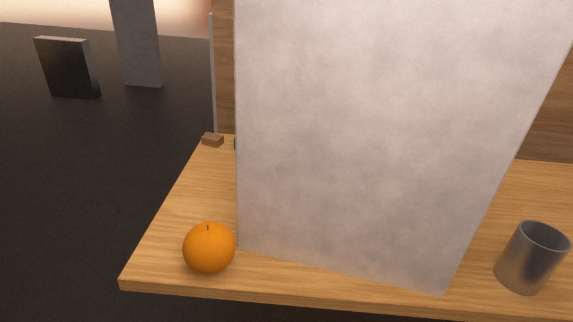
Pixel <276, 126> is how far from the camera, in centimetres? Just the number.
42.3

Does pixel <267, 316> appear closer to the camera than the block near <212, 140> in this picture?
No.

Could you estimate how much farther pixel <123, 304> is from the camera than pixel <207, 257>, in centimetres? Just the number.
65.3

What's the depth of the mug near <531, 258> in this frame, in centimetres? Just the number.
48.5

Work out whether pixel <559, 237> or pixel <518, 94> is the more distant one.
pixel <559, 237>

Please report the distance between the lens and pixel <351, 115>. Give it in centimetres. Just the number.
39.1

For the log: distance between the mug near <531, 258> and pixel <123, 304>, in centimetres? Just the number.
118.3

